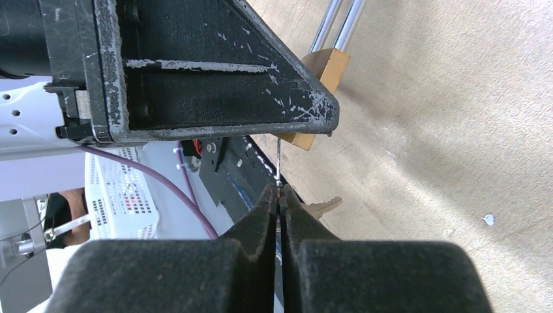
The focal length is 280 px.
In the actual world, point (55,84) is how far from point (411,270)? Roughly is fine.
roughly 110mm
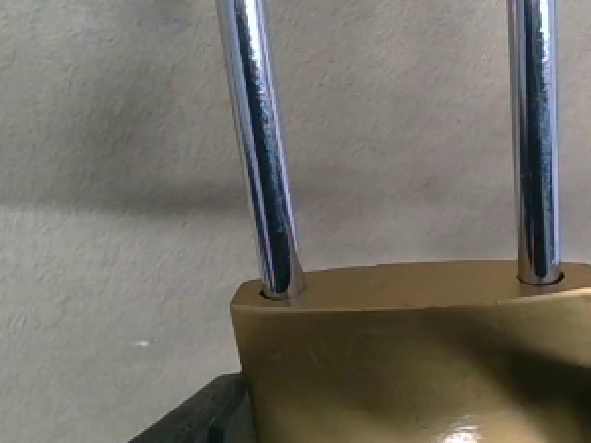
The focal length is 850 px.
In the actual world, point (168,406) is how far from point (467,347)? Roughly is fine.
roughly 105mm
